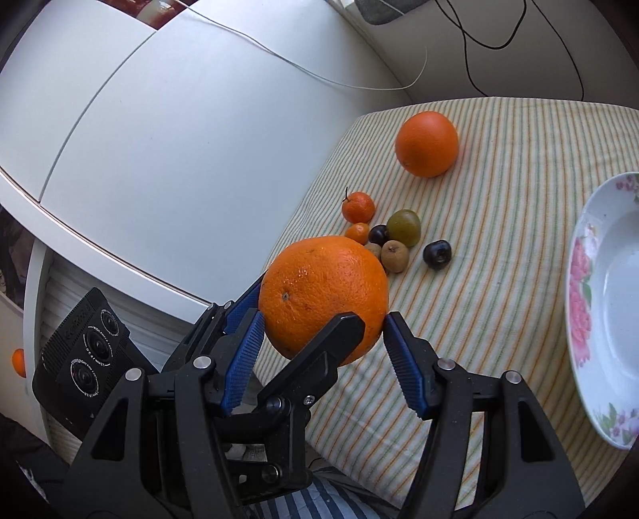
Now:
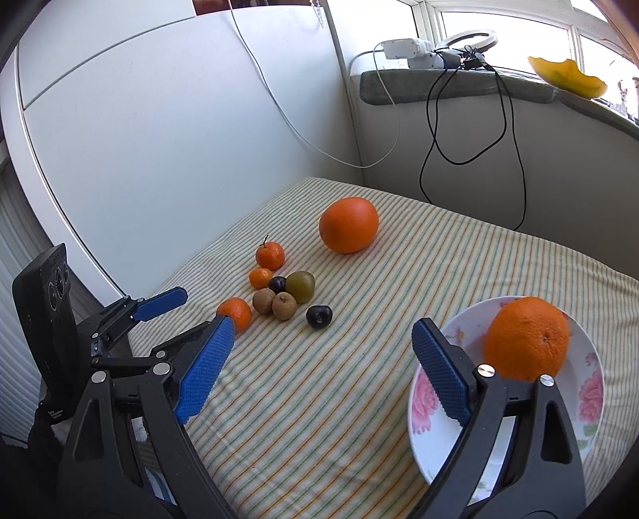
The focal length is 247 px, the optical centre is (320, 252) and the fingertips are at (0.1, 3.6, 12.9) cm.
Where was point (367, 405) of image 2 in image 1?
[517, 345]
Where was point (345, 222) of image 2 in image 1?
[425, 140]
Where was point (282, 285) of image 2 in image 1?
[384, 234]
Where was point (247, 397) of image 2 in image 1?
[384, 373]
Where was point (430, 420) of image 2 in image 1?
[588, 346]
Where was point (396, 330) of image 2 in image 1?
[523, 245]
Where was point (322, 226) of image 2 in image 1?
[401, 155]
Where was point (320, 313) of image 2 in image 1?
[438, 250]
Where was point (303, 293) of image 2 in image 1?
[410, 234]
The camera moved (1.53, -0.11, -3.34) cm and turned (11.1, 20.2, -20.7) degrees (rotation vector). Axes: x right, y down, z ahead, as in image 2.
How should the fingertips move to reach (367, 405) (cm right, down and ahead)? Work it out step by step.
In image 1: (517, 345)
Lens distortion: too large to triangulate
Depth ≈ 16.0 cm
Right of the camera ≈ 3.6 cm
Down from the camera ≈ 11.7 cm
From the fingertips = (right, down, depth) - fingertips = (3.6, 11.7, 16.0) - (0.1, 3.6, 12.9) = (3.5, 8.1, 3.1) cm
Would closing now pinch that exact spot? no
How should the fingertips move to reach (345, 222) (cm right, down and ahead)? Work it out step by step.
In image 1: (425, 140)
Lens distortion: too large to triangulate
Depth ≈ 27.0 cm
Right of the camera = (x - centre x) * depth / focal length = (345 - 320) * 27.0 / 247 = 2.7 cm
Down from the camera = (y - centre y) * depth / focal length = (222 - 252) * 27.0 / 247 = -3.3 cm
From the fingertips = (right, down, depth) - fingertips = (2.7, -3.3, 27.0) - (0.1, 3.6, 12.9) = (2.6, -6.9, 14.1) cm
Would closing now pinch that exact spot? no
